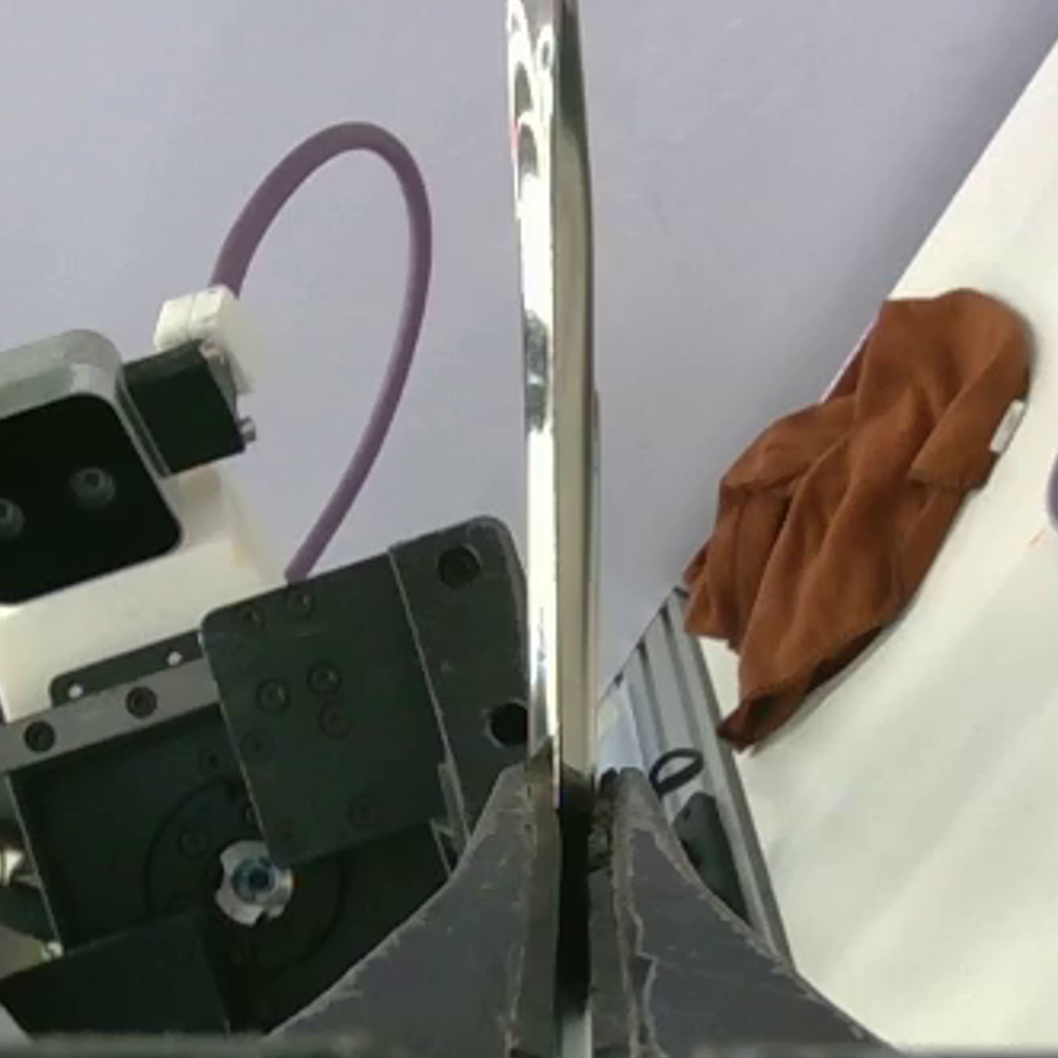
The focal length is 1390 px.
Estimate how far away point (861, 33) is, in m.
0.767
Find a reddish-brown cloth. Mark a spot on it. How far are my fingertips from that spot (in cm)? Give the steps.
Where the fingertips would meet: pixel (579, 793), depth ≈ 15.0 cm
Reddish-brown cloth: pixel (858, 471), depth ≈ 67.4 cm
Ahead = object depth - fingertip depth = 67.4 - 15.0 = 52.4 cm
Right of the fingertips ≈ 13.0 cm
Down from the fingertips ≈ -9.8 cm
Total distance = sqrt(ahead^2 + right^2 + down^2) = sqrt(52.4^2 + 13.0^2 + (-9.8)^2) = 54.9 cm
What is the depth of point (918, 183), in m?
0.812
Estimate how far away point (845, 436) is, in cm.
70.9
